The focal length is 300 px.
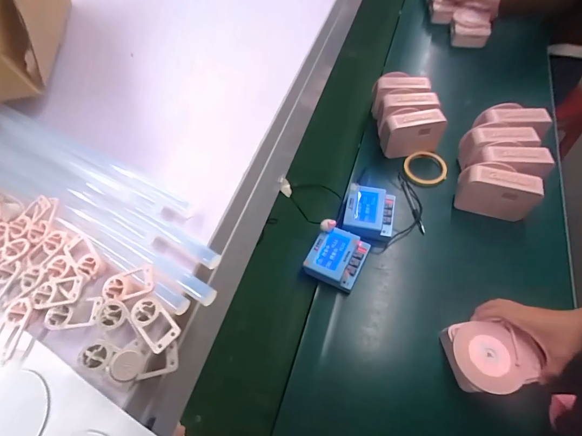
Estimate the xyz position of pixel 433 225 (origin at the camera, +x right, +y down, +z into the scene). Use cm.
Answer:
(30.4, 1.7, 64.7)

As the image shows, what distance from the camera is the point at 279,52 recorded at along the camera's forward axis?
41.9 cm

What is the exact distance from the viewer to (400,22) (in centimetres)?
105.1

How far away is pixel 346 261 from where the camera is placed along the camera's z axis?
1.834 ft

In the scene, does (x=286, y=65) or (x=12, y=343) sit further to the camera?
(x=286, y=65)

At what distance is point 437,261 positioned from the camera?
1.972 feet

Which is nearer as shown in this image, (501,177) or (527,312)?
(527,312)

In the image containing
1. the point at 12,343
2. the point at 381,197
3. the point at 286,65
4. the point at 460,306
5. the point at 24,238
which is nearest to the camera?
the point at 12,343

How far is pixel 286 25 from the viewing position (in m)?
0.383

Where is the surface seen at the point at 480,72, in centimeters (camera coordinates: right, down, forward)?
(62.2, -47.8, 99.5)

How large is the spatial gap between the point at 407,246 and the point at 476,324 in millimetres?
184

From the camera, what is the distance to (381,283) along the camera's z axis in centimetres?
57.9

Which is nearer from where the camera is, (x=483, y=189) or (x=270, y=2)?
(x=270, y=2)

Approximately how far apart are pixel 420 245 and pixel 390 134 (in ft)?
0.823

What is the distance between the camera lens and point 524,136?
610 millimetres

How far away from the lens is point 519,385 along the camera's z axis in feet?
1.433

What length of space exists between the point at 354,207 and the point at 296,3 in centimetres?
37.2

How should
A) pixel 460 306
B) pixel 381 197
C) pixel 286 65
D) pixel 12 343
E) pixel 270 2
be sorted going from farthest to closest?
pixel 381 197, pixel 460 306, pixel 286 65, pixel 270 2, pixel 12 343

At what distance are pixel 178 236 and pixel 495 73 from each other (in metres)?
1.215

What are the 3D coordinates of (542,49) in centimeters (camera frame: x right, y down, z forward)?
(77.5, -51.7, 93.1)

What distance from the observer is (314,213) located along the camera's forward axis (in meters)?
0.800

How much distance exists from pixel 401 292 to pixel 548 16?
93.9 cm

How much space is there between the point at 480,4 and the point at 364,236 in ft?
2.945
